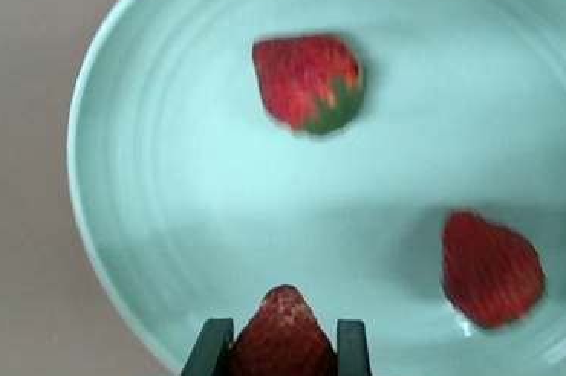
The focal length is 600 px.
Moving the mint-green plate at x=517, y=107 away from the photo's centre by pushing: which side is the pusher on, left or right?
left
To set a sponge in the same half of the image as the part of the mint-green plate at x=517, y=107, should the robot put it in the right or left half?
right
